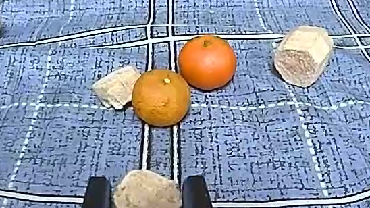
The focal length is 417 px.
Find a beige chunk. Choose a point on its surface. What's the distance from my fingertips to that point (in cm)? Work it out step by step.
Where the fingertips would meet: pixel (145, 200), depth ≈ 12.9 cm
Beige chunk: pixel (118, 85), depth ≈ 23.8 cm
Ahead = object depth - fingertip depth = 23.8 - 12.9 = 10.9 cm
Right of the fingertips ≈ -1.5 cm
Down from the fingertips ≈ -3.7 cm
Straight-line distance = √(ahead² + right² + down²) = √(10.9² + (-1.5)² + (-3.7)²) = 11.6 cm
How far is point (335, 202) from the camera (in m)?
0.172
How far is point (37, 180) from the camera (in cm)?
20.7
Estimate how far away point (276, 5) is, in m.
0.332
